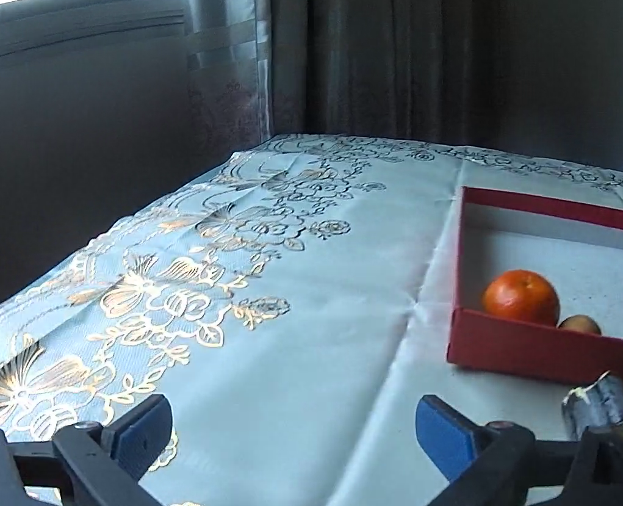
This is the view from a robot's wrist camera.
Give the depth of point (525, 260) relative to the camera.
around 313 mm
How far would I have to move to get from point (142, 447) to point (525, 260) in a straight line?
around 292 mm
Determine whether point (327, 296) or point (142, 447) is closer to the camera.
point (142, 447)
